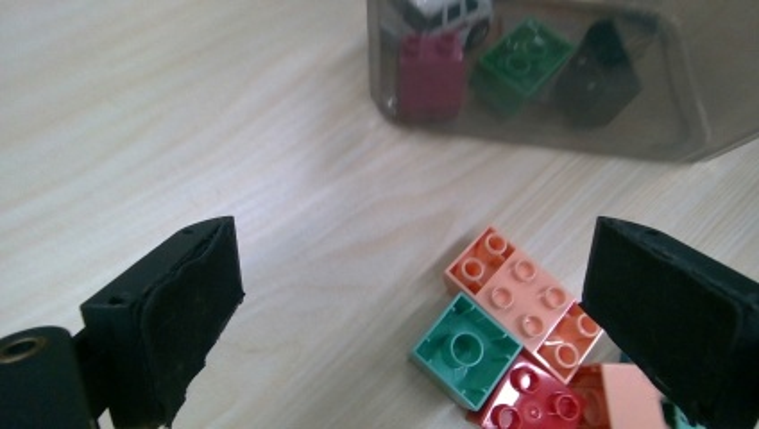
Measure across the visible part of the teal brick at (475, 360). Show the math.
Physical span ≈ 3.1 cm
Opposite edges: (435, 324), (498, 382)
Span in the image = √((498 − 435)² + (382 − 324)²) = 86 px
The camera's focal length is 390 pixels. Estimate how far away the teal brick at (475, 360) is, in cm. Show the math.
Distance from the camera = focal length × physical span ÷ span in the image = 390 × 3.1 ÷ 86 = 14.1 cm
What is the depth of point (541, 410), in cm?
14.5
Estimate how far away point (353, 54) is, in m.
0.231
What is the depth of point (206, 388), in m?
0.159
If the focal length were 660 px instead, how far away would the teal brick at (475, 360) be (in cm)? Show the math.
Distance from the camera = focal length × physical span ÷ span in the image = 660 × 3.1 ÷ 86 = 23.8 cm
